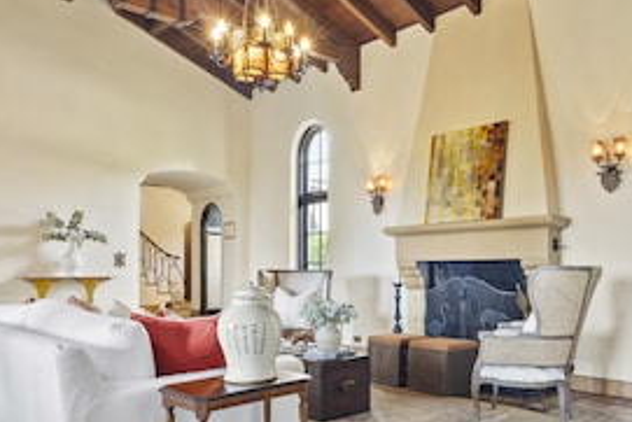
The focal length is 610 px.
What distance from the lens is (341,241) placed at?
323 inches

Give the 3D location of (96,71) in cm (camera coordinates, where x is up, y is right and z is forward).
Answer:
(175, -272, 884)

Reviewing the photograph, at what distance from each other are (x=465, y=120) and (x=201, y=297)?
272 inches

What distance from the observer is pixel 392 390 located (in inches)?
215

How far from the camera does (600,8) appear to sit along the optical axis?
5.38 m

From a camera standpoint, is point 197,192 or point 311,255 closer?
point 311,255

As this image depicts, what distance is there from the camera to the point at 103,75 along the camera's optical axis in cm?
888

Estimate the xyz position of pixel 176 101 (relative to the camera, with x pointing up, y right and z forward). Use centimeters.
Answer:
(150, -187, 941)

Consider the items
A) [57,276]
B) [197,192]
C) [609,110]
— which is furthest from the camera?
[197,192]

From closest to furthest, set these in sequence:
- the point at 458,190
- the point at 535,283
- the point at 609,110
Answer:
the point at 535,283
the point at 609,110
the point at 458,190

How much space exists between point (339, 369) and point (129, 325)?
6.90 ft

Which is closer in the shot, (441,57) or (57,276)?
(441,57)

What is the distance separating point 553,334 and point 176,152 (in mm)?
6645

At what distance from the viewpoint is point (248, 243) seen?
985 cm

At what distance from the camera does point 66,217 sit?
850cm

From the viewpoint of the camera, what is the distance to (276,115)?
955 centimetres

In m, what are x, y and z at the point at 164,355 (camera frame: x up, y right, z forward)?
(-0.68, -0.66, 2.91)

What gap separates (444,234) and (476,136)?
108cm

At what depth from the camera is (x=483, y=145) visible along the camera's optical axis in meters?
6.13

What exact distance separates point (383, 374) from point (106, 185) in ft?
16.0

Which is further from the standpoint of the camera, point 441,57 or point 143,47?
point 143,47

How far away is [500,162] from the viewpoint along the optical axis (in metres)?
5.93

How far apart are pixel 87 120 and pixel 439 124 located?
4.68 metres
